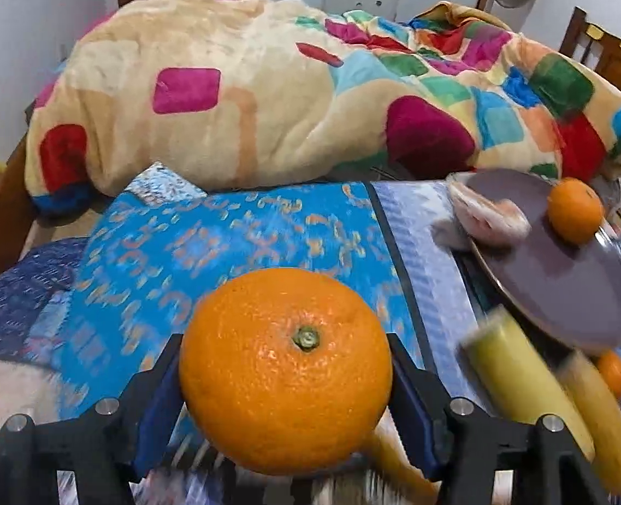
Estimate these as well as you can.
the surface at x=95, y=205 depth value:
45 centimetres.
camera range to the surface at x=230, y=84:
40 centimetres.
the surface at x=95, y=205 to the surface at x=258, y=139 straight line:
29 centimetres.
